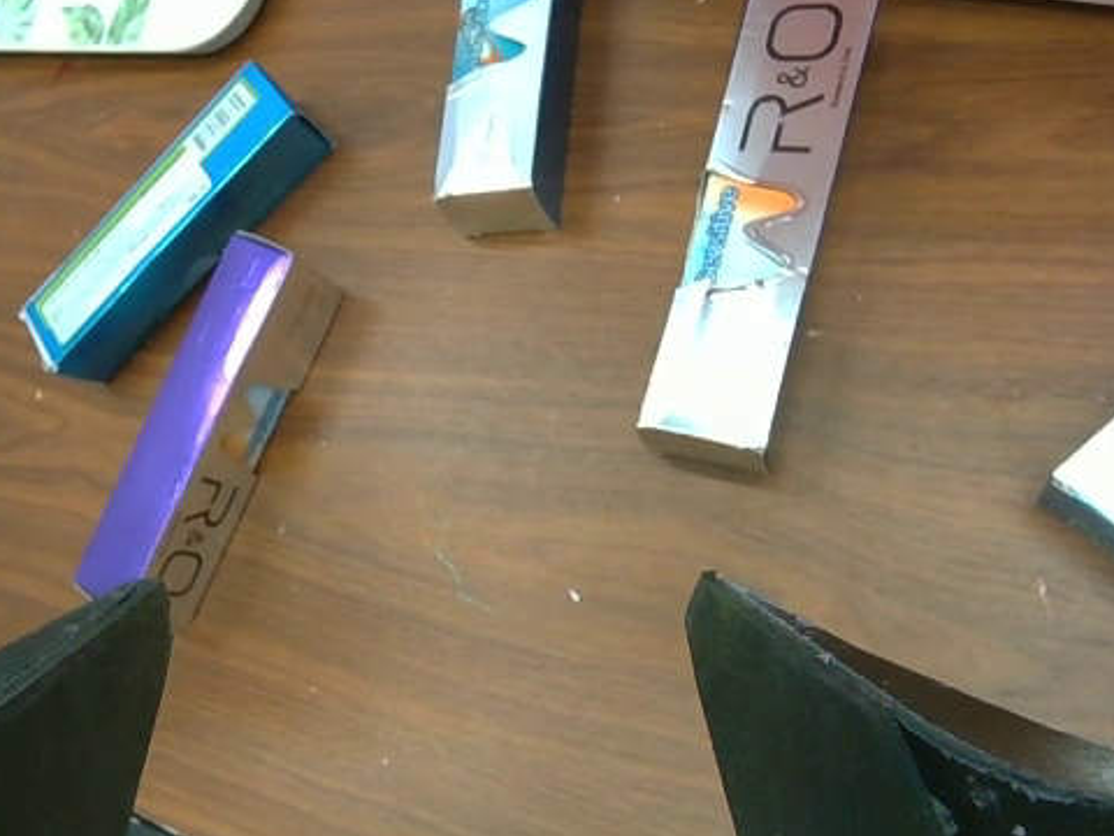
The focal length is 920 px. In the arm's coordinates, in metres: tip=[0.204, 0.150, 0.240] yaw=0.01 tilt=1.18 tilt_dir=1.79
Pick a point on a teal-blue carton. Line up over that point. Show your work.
Teal-blue carton: at (247, 152)
Where the gripper would land: (699, 666)
Error right in the picture ~ -0.192 m
Error up in the picture ~ 0.254 m
Picture right, in the arm's axes = (cos(yaw), sin(yaw)) = (cos(0.01), sin(0.01)) = (1.000, 0.010)
Picture up, in the arm's axes = (-sin(yaw), cos(yaw)) = (-0.010, 1.000)
Move = error right * picture right + error up * picture up = -0.192 * (1.000, 0.010) + 0.254 * (-0.010, 1.000) = (-0.195, 0.252) m
Goal = tip + move = (0.204, 0.150) + (-0.195, 0.252) = (0.009, 0.402) m
Length of the move = sqrt((-0.195)**2 + 0.252**2) = 0.319 m
Lined up before moving (within 0.02 m)? 0.319 >= 0.02, so no
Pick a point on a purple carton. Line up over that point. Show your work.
Purple carton: at (268, 307)
Where the gripper would land: (699, 666)
Error right in the picture ~ -0.171 m
Error up in the picture ~ 0.163 m
Picture right, in the arm's axes = (cos(yaw), sin(yaw)) = (cos(0.01), sin(0.01)) = (1.000, 0.010)
Picture up, in the arm's axes = (-sin(yaw), cos(yaw)) = (-0.010, 1.000)
Move = error right * picture right + error up * picture up = -0.171 * (1.000, 0.010) + 0.163 * (-0.010, 1.000) = (-0.173, 0.161) m
Goal = tip + move = (0.204, 0.150) + (-0.173, 0.161) = (0.031, 0.311) m
Length of the move = sqrt((-0.173)**2 + 0.161**2) = 0.236 m
Lined up before moving (within 0.02 m)? 0.236 >= 0.02, so no
